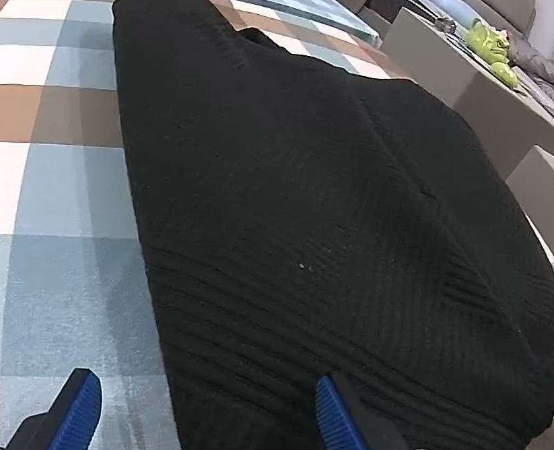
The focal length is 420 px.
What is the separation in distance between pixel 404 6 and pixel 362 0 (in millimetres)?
351

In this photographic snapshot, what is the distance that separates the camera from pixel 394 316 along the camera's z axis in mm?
203

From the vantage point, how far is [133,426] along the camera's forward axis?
0.446ft

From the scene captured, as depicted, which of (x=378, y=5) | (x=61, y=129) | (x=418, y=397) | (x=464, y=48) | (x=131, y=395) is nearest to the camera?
(x=131, y=395)

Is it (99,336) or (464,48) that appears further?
(464,48)

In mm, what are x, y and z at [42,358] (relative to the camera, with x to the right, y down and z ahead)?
(-90, 51, 137)

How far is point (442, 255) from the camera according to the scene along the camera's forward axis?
0.250 m

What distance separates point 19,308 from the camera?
0.477 ft

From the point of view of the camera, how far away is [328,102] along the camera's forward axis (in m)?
0.318

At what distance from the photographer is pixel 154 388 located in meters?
0.150

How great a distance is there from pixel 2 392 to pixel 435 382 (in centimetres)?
19.5

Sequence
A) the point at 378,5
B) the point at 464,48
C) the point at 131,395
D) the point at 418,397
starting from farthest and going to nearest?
the point at 378,5 > the point at 464,48 > the point at 418,397 > the point at 131,395

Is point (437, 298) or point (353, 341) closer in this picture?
point (353, 341)

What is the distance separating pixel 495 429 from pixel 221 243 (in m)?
0.173

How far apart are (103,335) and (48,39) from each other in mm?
288

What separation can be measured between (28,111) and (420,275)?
0.865ft

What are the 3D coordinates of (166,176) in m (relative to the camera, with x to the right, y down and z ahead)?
(-0.054, -0.025, 0.202)

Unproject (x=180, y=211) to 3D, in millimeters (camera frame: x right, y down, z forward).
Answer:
(-44, -7, 189)

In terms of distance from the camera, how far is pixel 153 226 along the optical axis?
0.601 ft

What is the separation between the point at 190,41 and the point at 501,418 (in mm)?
326

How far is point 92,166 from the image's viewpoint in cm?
21.8

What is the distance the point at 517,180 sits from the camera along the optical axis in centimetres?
59.5
